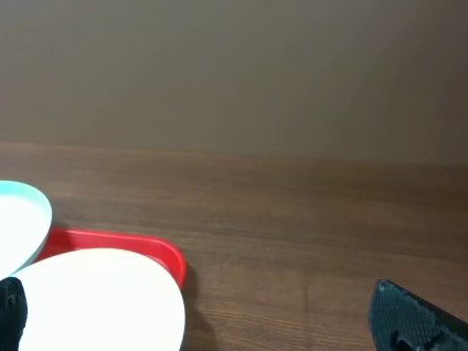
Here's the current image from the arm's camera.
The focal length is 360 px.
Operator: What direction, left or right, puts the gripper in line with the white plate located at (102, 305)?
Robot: left
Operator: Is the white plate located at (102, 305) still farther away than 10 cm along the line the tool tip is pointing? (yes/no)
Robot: yes
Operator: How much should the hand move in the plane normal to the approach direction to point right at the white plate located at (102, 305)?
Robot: 8.5 cm to the left and 17.1 cm down
